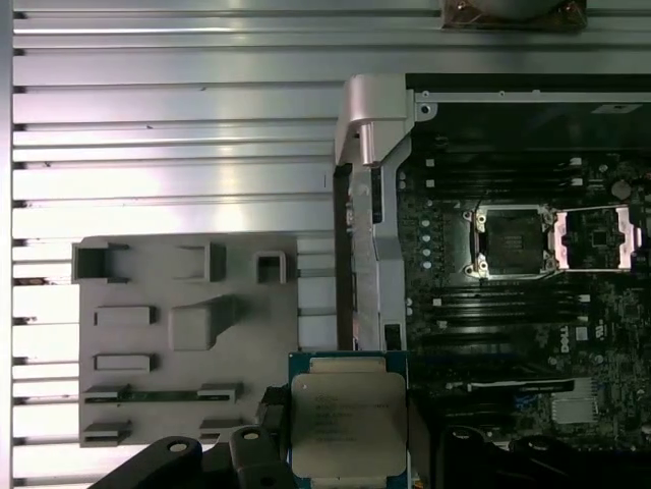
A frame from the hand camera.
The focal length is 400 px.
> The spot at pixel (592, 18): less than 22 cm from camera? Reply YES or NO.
NO
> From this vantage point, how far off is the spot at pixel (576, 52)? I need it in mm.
The spot at pixel (576, 52) sits about 439 mm away.
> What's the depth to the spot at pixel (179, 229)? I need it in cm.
Maybe 41.2 cm.
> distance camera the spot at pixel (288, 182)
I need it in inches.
The camera is 16.5 in from the spot at pixel (288, 182).
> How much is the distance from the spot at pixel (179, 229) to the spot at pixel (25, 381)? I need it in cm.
I get 21.7 cm.
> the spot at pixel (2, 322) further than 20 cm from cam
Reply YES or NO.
YES
